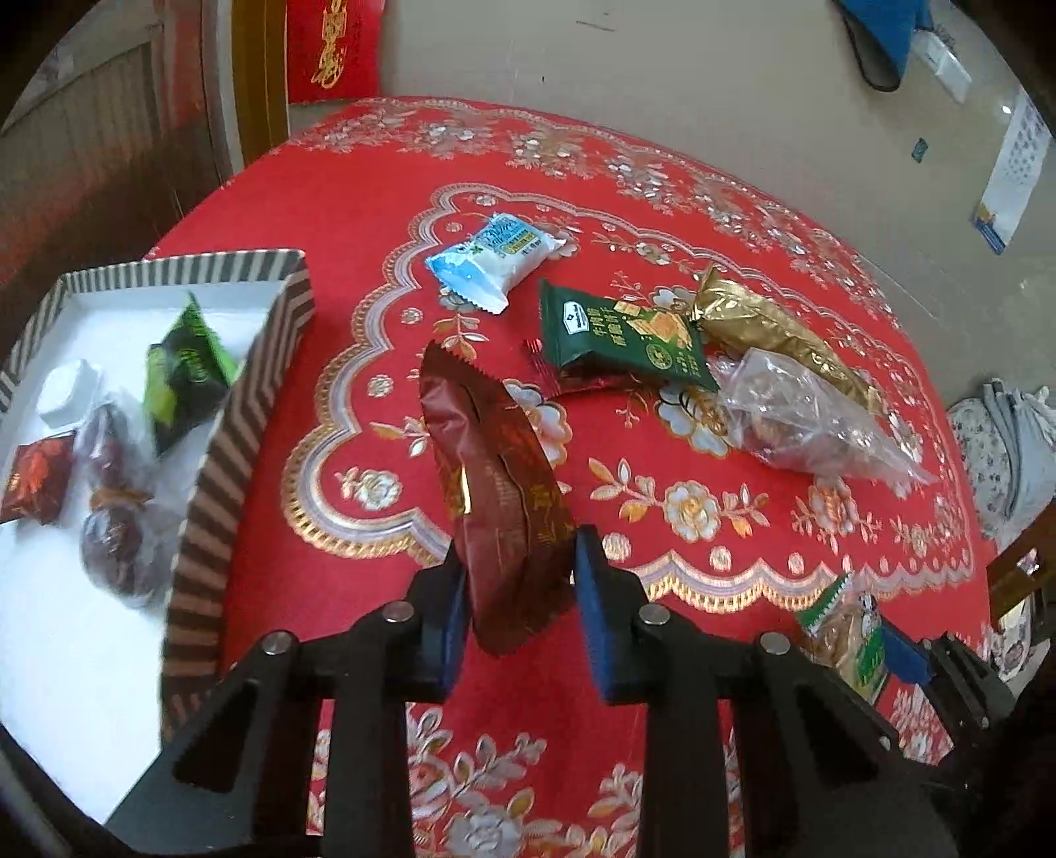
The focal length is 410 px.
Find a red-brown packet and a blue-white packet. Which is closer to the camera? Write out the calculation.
Red-brown packet: pixel (515, 528), depth: about 9.5 cm
Blue-white packet: pixel (486, 266), depth: about 18.5 cm
Depths: 9.5 < 18.5
Closer to the camera: red-brown packet
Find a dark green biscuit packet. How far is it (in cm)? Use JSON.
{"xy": [192, 370], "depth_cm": 11.7}
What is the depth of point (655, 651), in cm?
6.9
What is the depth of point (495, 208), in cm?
25.4
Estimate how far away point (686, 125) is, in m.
0.413
